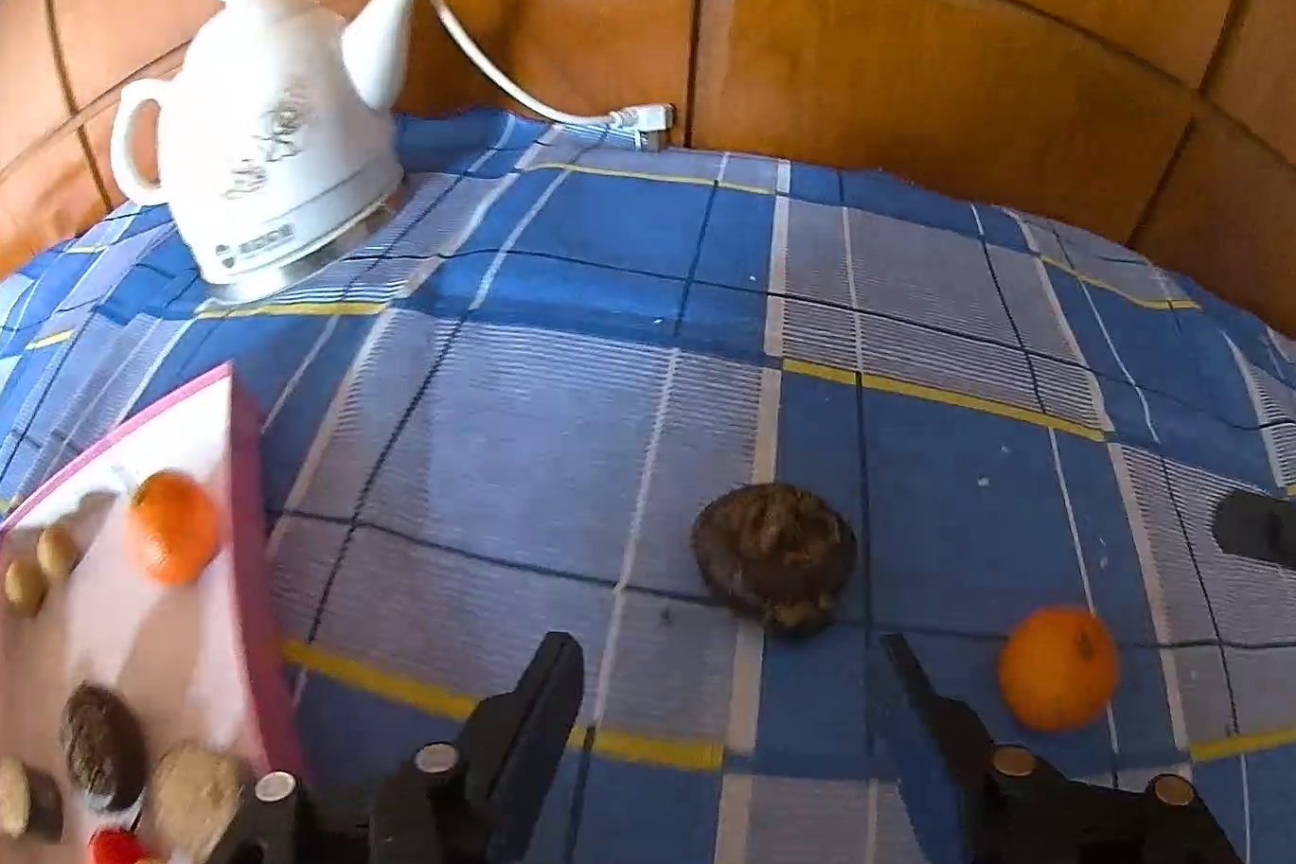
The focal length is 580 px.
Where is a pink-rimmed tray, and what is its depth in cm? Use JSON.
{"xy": [255, 494], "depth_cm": 16.3}
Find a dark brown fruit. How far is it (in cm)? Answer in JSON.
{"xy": [775, 555], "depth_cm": 15.9}
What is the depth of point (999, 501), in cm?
21.2
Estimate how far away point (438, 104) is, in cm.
34.6
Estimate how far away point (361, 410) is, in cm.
19.6
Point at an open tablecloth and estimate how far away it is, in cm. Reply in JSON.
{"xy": [917, 286], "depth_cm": 28.5}
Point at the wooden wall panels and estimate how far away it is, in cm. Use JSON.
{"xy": [917, 21], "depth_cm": 28.1}
